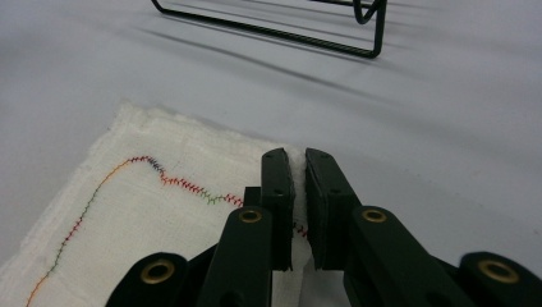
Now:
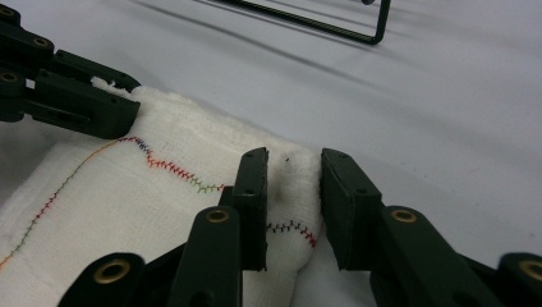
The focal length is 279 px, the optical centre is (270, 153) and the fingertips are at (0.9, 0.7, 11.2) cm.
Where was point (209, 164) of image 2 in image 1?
[216, 177]
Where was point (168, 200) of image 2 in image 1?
[182, 213]
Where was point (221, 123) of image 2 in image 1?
[222, 137]
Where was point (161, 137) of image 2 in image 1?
[172, 156]
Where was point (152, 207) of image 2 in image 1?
[169, 222]
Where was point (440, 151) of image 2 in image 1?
[442, 156]
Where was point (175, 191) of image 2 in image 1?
[188, 205]
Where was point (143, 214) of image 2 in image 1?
[161, 228]
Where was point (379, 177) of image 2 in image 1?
[386, 183]
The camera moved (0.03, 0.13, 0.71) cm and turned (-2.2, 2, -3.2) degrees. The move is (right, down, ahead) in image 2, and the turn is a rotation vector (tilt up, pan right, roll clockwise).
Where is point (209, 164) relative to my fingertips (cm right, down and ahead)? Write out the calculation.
Match in image 1: (216, 177)
Lens distortion: small
Corrected for the turn = (216, 177) rotated by (2.2, -2, 3.2) degrees = (205, 163)
Disparity in x = 205 − 209 = -4 px, too small to triangulate
Depth ≈ 10.7 cm
Right of the camera = (x − centre x) × depth / focal length = (209 − 270) × 10.7 / 279 = -2.3 cm
Down from the camera = (y − centre y) × depth / focal length = (164 − 153) × 10.7 / 279 = 0.4 cm
From the fingertips = (right, down, depth) − fingertips = (-2.3, 0.4, 10.7) − (0.9, 0.7, 11.2) = (-3.2, -0.3, -0.5) cm
Between the fingers? maybe
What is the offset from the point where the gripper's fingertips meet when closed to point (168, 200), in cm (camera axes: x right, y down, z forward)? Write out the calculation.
Match in image 1: (182, 213)
Lens distortion: small
Corrected for the turn = (182, 213) rotated by (2.2, -2, 3.2) degrees = (169, 197)
Disparity in y = 197 − 200 = -3 px, too small to triangulate
Depth ≈ 9.9 cm
Right of the camera = (x − centre x) × depth / focal length = (168 − 270) × 9.9 / 279 = -3.6 cm
Down from the camera = (y − centre y) × depth / focal length = (200 − 153) × 9.9 / 279 = 1.7 cm
From the fingertips = (right, down, depth) − fingertips = (-3.6, 1.7, 9.9) − (0.9, 0.7, 11.2) = (-4.5, 1.0, -1.3) cm
Between the fingers? maybe
